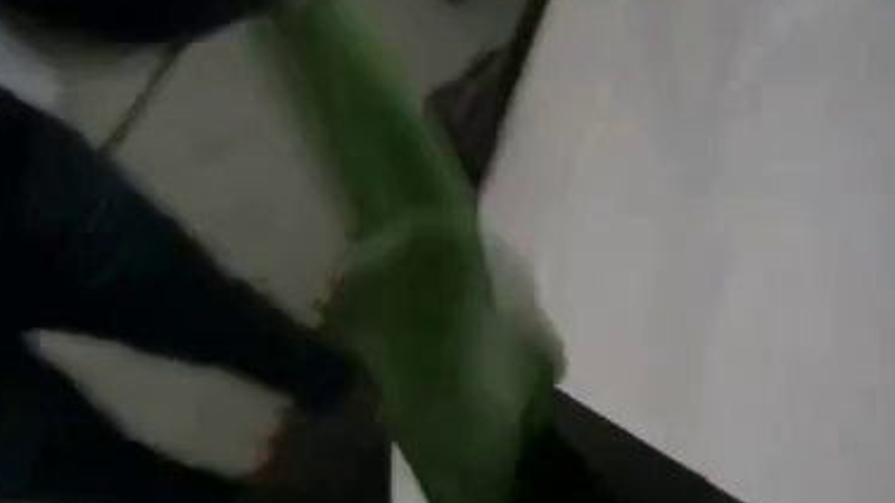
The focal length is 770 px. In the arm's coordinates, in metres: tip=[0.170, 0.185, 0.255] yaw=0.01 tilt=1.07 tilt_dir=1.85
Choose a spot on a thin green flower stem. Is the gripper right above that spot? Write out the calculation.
Thin green flower stem: pixel (419, 304)
Where the gripper would land: (462, 414)
Error right in the image ~ 0.006 m (measured in the arm's xy plane; from this camera angle, the point appears left of the landing spot)
Error up in the image ~ -0.003 m
Image right, in the arm's axes = (cos(yaw), sin(yaw)) = (cos(0.01), sin(0.01)) = (1.000, 0.010)
Image up, in the arm's axes = (-sin(yaw), cos(yaw)) = (-0.010, 1.000)
Move = error right * image right + error up * image up = 0.006 * (1.000, 0.010) + (-0.003) * (-0.010, 1.000) = (0.006, -0.003) m
Target = tip + move = (0.170, 0.185) + (0.006, -0.003) = (0.176, 0.182) m
Length of the move = sqrt(0.006**2 + (-0.003)**2) = 0.007 m
Lined up (within 0.02 m)? 0.007 < 0.02, so yes
